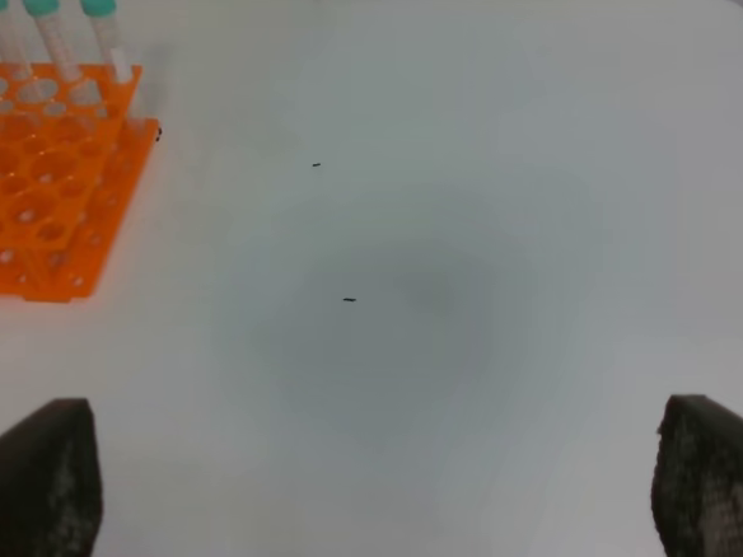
Q: Distance from the jaw tips to the orange test tube rack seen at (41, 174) along the approach axis?
A: around 36.6 centimeters
Q: Which direction and how far sideways to align the fingertips with the orange test tube rack?
A: left: 19.5 centimeters
